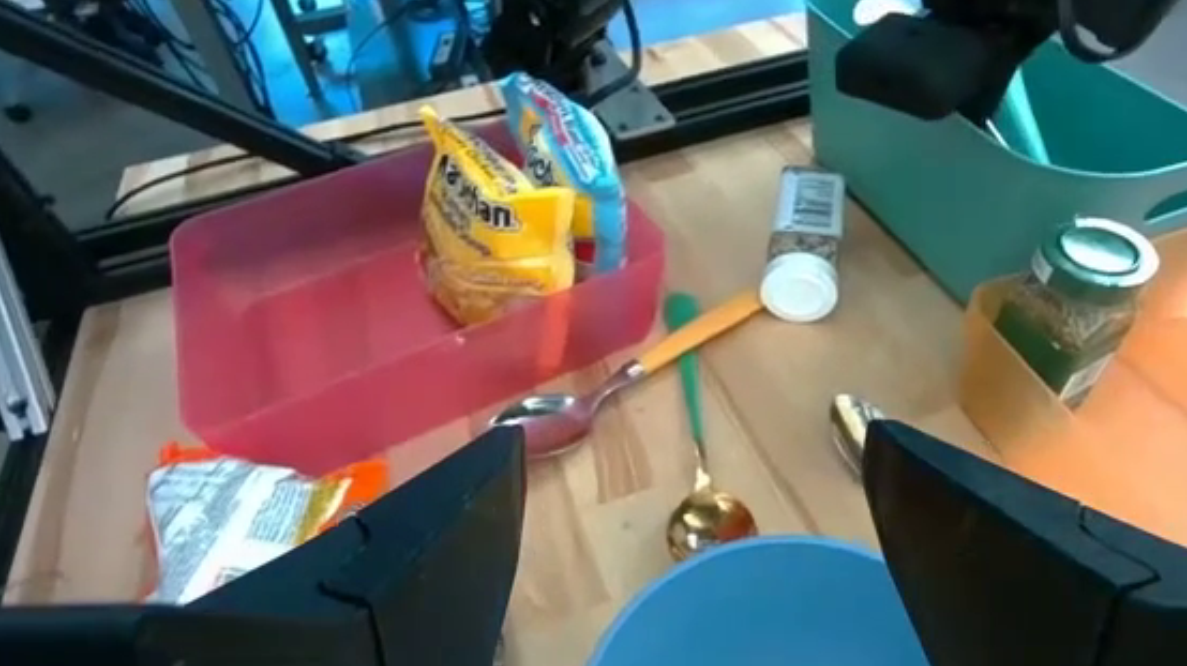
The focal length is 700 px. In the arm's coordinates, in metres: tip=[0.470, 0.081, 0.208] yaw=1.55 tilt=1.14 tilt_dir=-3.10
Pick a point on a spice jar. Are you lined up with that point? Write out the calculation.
Spice jar: at (1068, 313)
Spot straight below the gripper: below the picture
Offset right in the picture ≈ 0.151 m
Offset up in the picture ≈ 0.152 m
Picture right, in the arm's axes = (cos(yaw), sin(yaw)) = (cos(1.55), sin(1.55)) = (0.021, 1.000)
Picture up, in the arm's axes = (-sin(yaw), cos(yaw)) = (-1.000, 0.021)
Move = offset right × picture right + offset up × picture up = 0.151 × (0.021, 1.000) + 0.152 × (-1.000, 0.021) = (-0.149, 0.154) m
Target = tip + move = (0.470, 0.081) + (-0.149, 0.154) = (0.321, 0.235) m
Length of the move = √((-0.149)² + 0.154²) = 0.214 m
Lined up (within 0.02 m)? 0.214 ≥ 0.02, so no
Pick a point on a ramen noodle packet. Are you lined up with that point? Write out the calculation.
Ramen noodle packet: at (558, 131)
Spot straight below the gripper: below the picture
Offset right in the picture ≈ -0.073 m
Offset up in the picture ≈ 0.289 m
Picture right, in the arm's axes = (cos(yaw), sin(yaw)) = (cos(1.55), sin(1.55)) = (0.021, 1.000)
Picture up, in the arm's axes = (-sin(yaw), cos(yaw)) = (-1.000, 0.021)
Move = offset right × picture right + offset up × picture up = -0.073 × (0.021, 1.000) + 0.289 × (-1.000, 0.021) = (-0.291, -0.067) m
Target = tip + move = (0.470, 0.081) + (-0.291, -0.067) = (0.179, 0.014) m
Length of the move = √((-0.291)² + (-0.067)²) = 0.299 m
Lined up (within 0.02 m)? 0.299 ≥ 0.02, so no
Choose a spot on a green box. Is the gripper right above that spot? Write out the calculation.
Green box: at (935, 157)
Spot straight below the gripper: below the picture
Offset right in the picture ≈ 0.132 m
Offset up in the picture ≈ 0.282 m
Picture right, in the arm's axes = (cos(yaw), sin(yaw)) = (cos(1.55), sin(1.55)) = (0.021, 1.000)
Picture up, in the arm's axes = (-sin(yaw), cos(yaw)) = (-1.000, 0.021)
Move = offset right × picture right + offset up × picture up = 0.132 × (0.021, 1.000) + 0.282 × (-1.000, 0.021) = (-0.279, 0.138) m
Target = tip + move = (0.470, 0.081) + (-0.279, 0.138) = (0.191, 0.219) m
Length of the move = √((-0.279)² + 0.138²) = 0.311 m
Lined up (within 0.02 m)? 0.311 ≥ 0.02, so no
